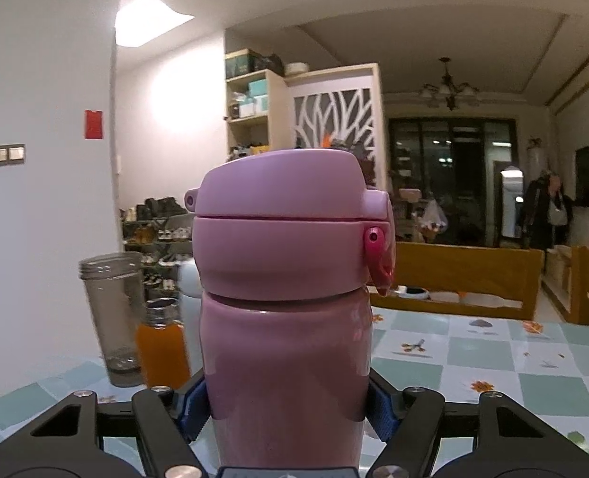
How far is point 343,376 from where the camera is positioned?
9.0 centimetres

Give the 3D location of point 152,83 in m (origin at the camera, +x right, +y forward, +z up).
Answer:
(-1.478, 3.292, 1.714)

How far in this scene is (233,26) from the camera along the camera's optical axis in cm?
291.8

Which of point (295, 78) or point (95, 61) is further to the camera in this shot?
point (295, 78)

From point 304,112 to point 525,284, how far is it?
274.2cm

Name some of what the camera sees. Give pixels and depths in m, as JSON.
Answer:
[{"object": "tall pink metal flask", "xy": [285, 365], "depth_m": 0.085}, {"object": "tiled tablecloth", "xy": [498, 365], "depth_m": 0.422}]

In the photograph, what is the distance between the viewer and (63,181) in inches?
57.61

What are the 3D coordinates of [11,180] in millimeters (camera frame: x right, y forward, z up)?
(-1267, 1198, 323)

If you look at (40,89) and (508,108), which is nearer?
(40,89)

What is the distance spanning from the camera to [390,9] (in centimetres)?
287.5

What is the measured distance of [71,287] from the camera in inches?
59.23

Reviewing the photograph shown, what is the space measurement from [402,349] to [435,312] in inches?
10.14

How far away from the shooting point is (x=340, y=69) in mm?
2782

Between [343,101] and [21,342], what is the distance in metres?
2.874

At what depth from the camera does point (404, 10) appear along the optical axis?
286.4 cm

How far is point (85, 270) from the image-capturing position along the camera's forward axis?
40.4cm

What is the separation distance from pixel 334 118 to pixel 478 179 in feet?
11.738

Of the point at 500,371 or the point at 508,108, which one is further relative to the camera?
the point at 508,108
